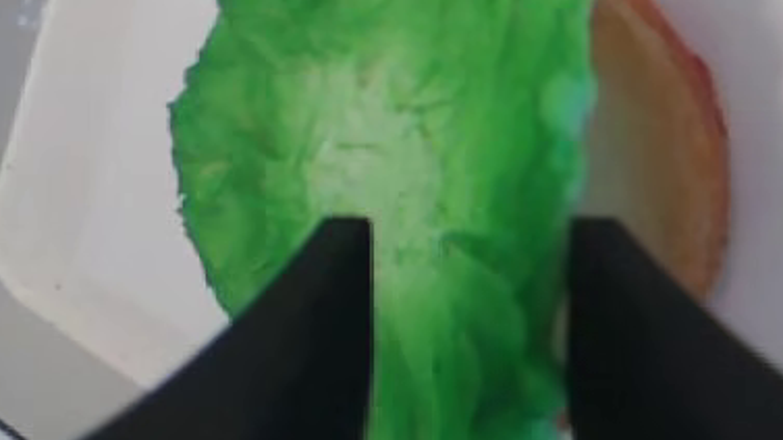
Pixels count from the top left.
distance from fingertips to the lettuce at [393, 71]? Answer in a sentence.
It's 3.0 cm.

